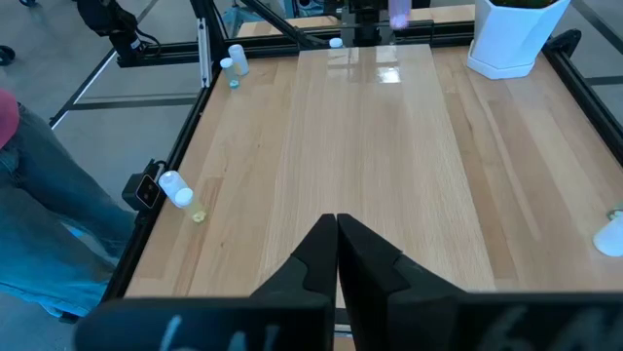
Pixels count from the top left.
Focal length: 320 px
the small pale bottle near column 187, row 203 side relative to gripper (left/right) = left
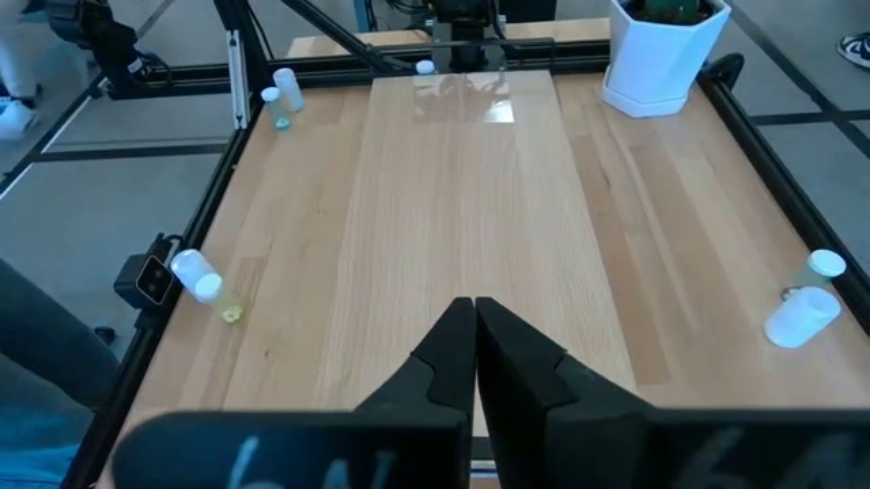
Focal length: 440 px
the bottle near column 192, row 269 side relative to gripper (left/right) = left
